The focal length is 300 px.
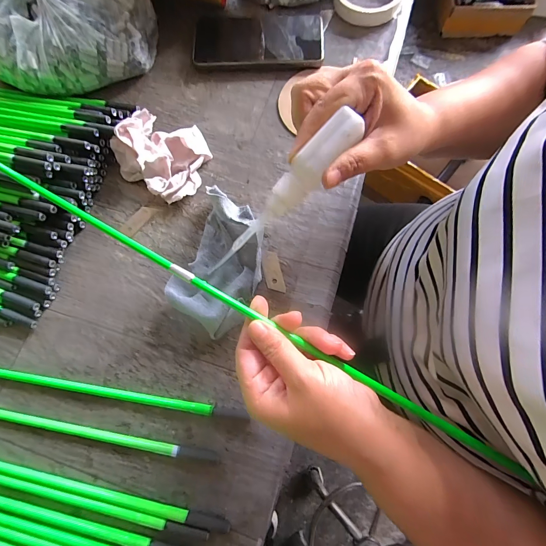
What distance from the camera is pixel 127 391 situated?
0.930 feet

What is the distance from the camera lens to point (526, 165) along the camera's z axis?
0.184 meters

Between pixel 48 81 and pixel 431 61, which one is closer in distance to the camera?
pixel 48 81

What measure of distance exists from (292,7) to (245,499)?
57.3 cm

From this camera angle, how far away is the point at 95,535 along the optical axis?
25.2 centimetres

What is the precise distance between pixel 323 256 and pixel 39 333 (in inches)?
11.95

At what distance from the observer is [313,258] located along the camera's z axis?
1.022 ft

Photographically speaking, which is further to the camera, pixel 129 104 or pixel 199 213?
pixel 129 104

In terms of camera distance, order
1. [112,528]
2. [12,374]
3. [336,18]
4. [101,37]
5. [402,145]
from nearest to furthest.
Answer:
[402,145] → [112,528] → [12,374] → [101,37] → [336,18]

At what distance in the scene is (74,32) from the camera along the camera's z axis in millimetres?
322

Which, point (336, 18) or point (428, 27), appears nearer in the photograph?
point (336, 18)

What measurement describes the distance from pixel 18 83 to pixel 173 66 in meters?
0.177

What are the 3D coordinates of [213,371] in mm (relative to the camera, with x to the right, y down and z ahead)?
(-58, 95, 287)

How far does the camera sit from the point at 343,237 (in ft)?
1.033

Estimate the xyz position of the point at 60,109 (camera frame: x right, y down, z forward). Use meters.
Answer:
(-0.243, -0.187, 0.339)

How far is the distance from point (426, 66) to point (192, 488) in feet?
5.364

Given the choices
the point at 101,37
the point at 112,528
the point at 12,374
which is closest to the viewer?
the point at 112,528

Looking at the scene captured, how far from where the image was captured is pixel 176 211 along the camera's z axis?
0.332 metres

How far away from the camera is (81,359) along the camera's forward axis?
0.965ft

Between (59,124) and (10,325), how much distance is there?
0.221 m

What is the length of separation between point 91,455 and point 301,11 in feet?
1.900

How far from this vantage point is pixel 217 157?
0.348 m

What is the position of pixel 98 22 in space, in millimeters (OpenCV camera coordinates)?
(-191, -276, 326)
